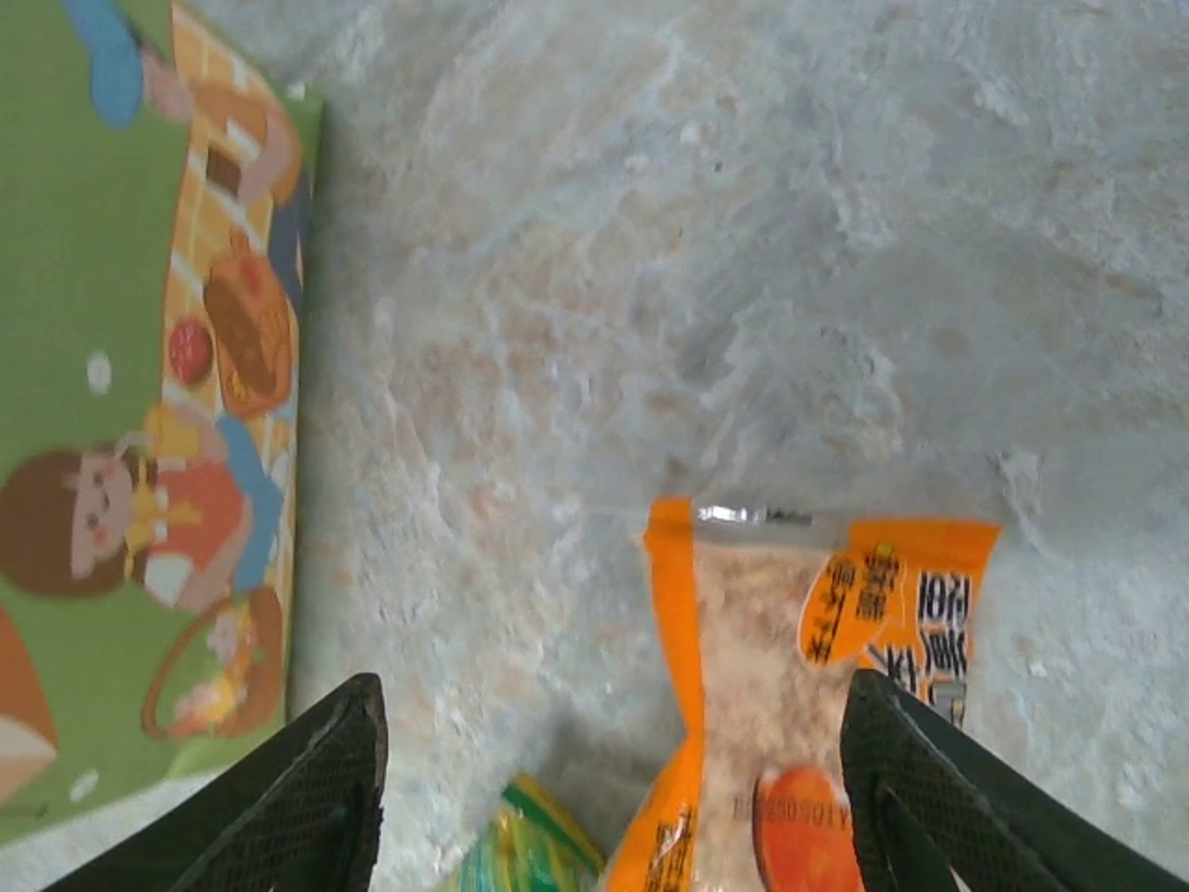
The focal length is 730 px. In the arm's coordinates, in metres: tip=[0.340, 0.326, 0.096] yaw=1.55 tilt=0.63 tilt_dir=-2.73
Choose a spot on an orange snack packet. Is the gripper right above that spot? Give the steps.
Orange snack packet: at (773, 604)
Spot straight below the gripper: (703, 642)
Error right in the picture ≈ 0.014 m
Error up in the picture ≈ 0.007 m
Picture right, in the arm's axes = (cos(yaw), sin(yaw)) = (cos(1.55), sin(1.55)) = (0.021, 1.000)
Picture up, in the arm's axes = (-sin(yaw), cos(yaw)) = (-1.000, 0.021)
Move = error right × picture right + error up × picture up = 0.014 × (0.021, 1.000) + 0.007 × (-1.000, 0.021) = (-0.007, 0.014) m
Target = tip + move = (0.340, 0.326) + (-0.007, 0.014) = (0.333, 0.340) m
Length of the move = √((-0.007)² + 0.014²) = 0.016 m
Lined up (within 0.02 m)? 0.016 < 0.02, so yes
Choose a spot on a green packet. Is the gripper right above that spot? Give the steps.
Green packet: at (530, 850)
Spot straight below the gripper: (703, 642)
Error right in the picture ≈ -0.042 m
Error up in the picture ≈ -0.050 m
Picture right, in the arm's axes = (cos(yaw), sin(yaw)) = (cos(1.55), sin(1.55)) = (0.021, 1.000)
Picture up, in the arm's axes = (-sin(yaw), cos(yaw)) = (-1.000, 0.021)
Move = error right × picture right + error up × picture up = -0.042 × (0.021, 1.000) + (-0.050) × (-1.000, 0.021) = (0.049, -0.043) m
Target = tip + move = (0.340, 0.326) + (0.049, -0.043) = (0.389, 0.283) m
Length of the move = √(0.049² + (-0.043)²) = 0.065 m
Lined up (within 0.02 m)? 0.065 ≥ 0.02, so no
